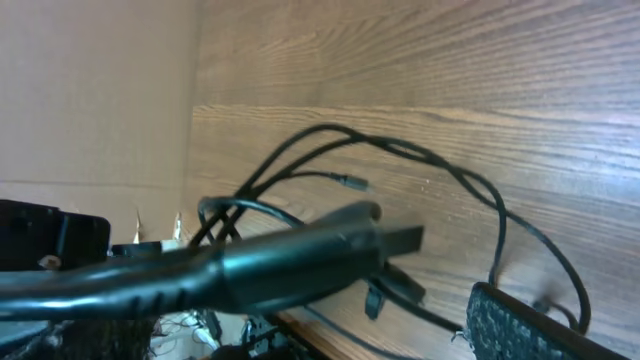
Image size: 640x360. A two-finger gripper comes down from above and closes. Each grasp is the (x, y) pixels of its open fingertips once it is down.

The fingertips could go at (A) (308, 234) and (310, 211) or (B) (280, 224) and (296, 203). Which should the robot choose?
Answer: B

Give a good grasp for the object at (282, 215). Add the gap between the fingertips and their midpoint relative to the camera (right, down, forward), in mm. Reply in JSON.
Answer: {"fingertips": [[280, 224], [291, 203]], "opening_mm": 48, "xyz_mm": [-52, 60, 542]}

